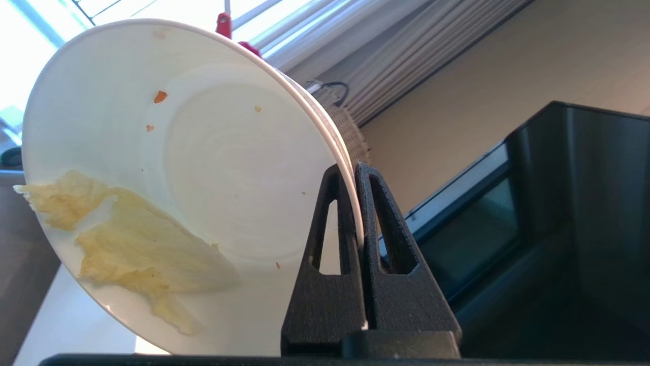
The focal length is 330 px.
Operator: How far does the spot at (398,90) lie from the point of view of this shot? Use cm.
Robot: 152.3 centimetres.
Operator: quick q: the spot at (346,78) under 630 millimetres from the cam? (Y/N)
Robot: N.
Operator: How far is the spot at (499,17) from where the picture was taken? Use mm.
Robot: 1676 millimetres.
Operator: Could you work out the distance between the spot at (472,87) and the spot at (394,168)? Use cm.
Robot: 51.4 centimetres.
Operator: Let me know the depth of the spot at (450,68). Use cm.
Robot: 155.0 centimetres.
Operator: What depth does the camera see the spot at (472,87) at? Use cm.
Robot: 134.1 centimetres.
